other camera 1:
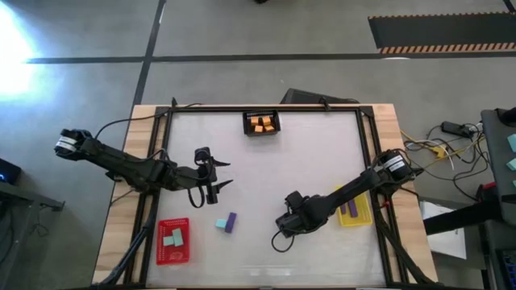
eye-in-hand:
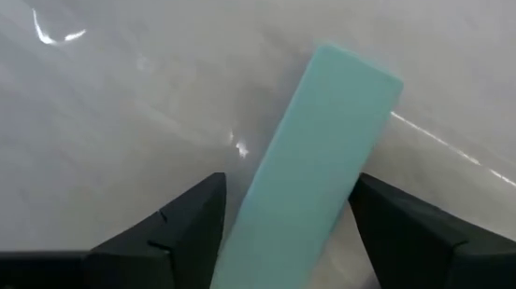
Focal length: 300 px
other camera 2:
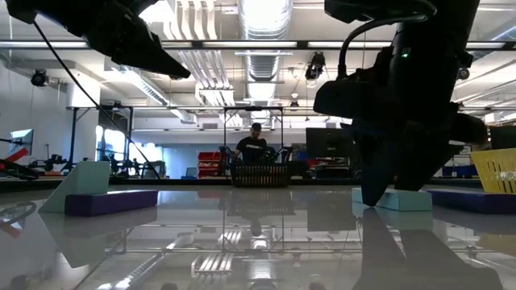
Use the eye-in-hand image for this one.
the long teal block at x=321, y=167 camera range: 89 millimeters
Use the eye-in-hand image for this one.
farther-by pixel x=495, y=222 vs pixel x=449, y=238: 38 millimeters
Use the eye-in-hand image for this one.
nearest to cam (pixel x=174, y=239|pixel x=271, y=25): Pixel x=174, y=239
